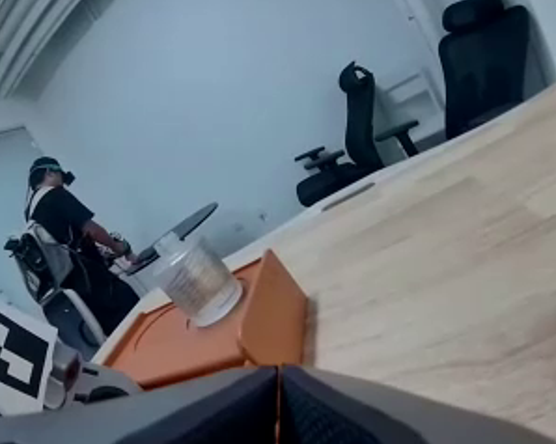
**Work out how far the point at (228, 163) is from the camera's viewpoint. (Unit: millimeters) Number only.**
2204

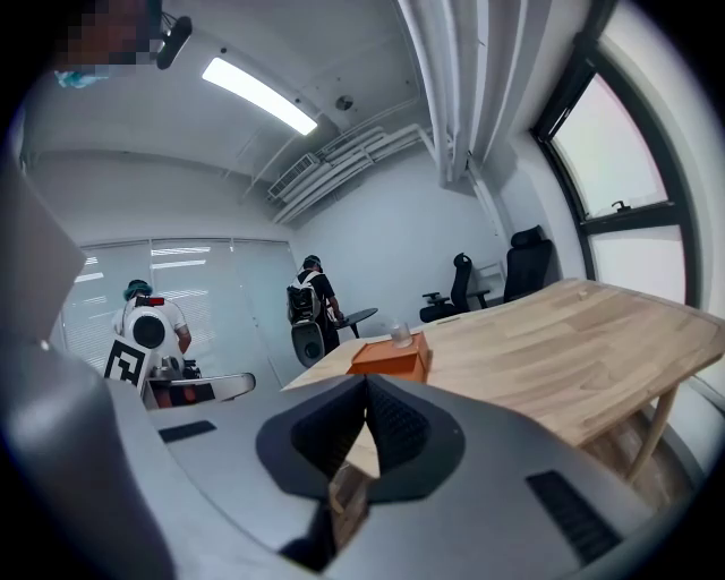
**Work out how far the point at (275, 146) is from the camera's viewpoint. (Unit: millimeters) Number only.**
1860

